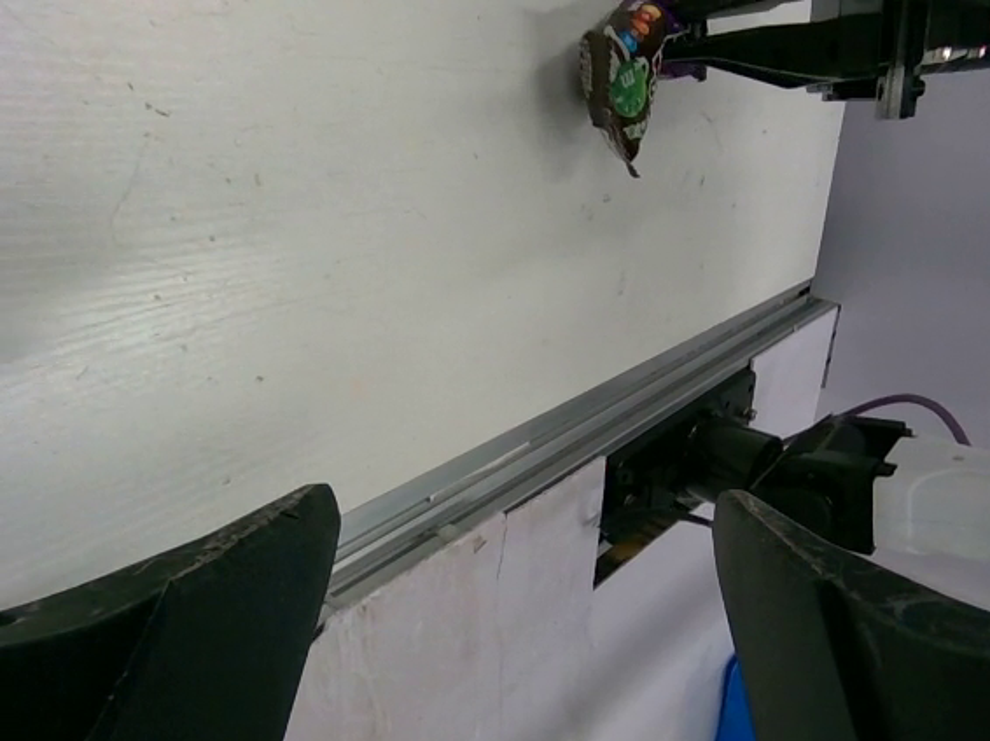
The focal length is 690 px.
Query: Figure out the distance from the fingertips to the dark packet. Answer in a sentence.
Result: Distance from the claw tips to the dark packet is estimated at 0.215 metres.
